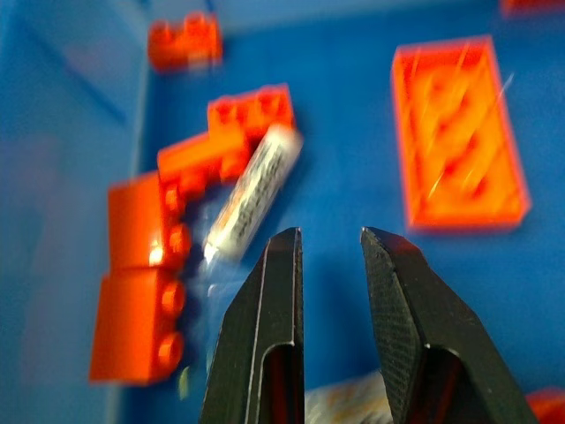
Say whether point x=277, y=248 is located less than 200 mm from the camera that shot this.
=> Yes.
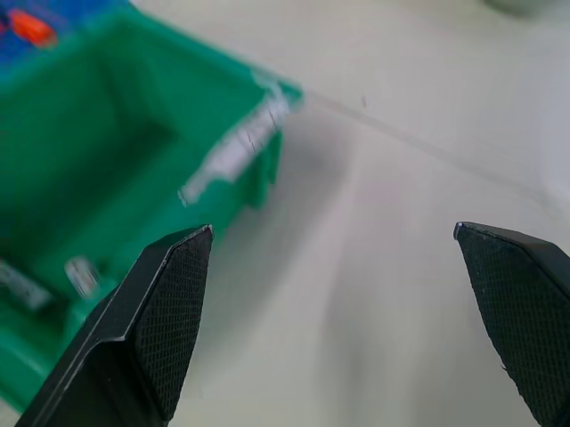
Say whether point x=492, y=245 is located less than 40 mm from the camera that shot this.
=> No.
